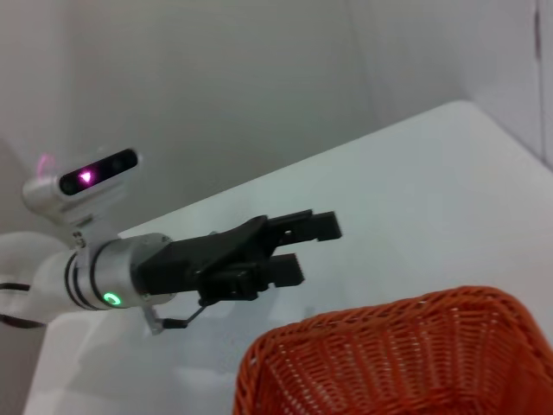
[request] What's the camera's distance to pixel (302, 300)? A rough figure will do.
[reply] Around 53cm
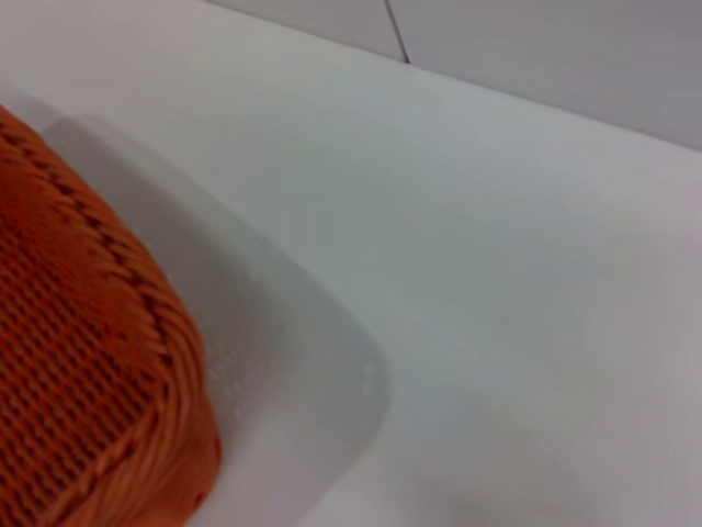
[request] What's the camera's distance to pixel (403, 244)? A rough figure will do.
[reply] Around 30cm
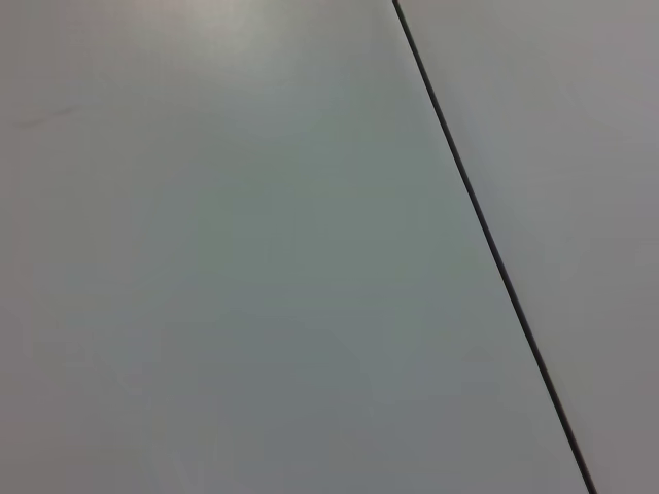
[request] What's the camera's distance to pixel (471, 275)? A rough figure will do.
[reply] Around 34cm
